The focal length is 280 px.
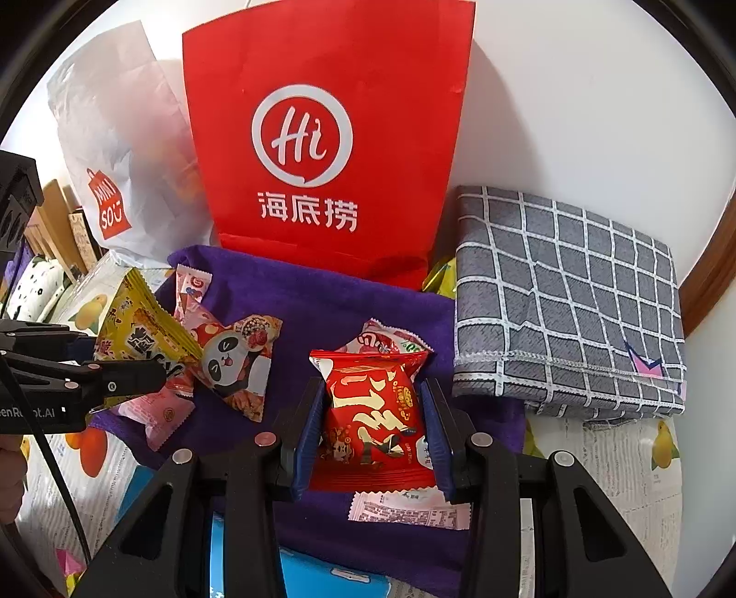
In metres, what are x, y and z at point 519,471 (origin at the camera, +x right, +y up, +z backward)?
(0.043, -0.046, -0.066)

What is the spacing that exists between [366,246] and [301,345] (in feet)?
0.331

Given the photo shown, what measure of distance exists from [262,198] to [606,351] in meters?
0.341

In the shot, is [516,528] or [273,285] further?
[273,285]

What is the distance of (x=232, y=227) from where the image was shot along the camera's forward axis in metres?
0.256

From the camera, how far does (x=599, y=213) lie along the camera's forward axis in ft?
0.833

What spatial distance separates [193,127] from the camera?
17.0 centimetres

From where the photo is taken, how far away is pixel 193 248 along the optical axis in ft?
0.848

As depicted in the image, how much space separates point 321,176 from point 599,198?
0.318m

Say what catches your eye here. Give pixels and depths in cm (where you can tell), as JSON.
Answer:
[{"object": "folded grey checked cloth", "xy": [566, 299], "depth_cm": 21.9}, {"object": "flat white sachet", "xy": [410, 506], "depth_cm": 14.2}, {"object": "panda packet", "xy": [235, 359], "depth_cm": 18.5}, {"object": "red packet", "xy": [375, 414], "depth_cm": 10.0}, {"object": "white shopping bag", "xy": [115, 152]}, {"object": "red paper bag", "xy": [322, 138], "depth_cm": 17.1}]

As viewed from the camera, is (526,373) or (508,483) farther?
(526,373)

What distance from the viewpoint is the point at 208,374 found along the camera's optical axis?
0.563ft

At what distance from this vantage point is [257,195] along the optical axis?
0.220 m

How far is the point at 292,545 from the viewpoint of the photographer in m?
0.109

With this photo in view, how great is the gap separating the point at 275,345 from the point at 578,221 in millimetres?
348

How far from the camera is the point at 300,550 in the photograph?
10.6 cm

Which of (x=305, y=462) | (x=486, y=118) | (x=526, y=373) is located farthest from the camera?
(x=486, y=118)

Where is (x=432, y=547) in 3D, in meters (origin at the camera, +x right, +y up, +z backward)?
(0.036, -0.145, -0.129)
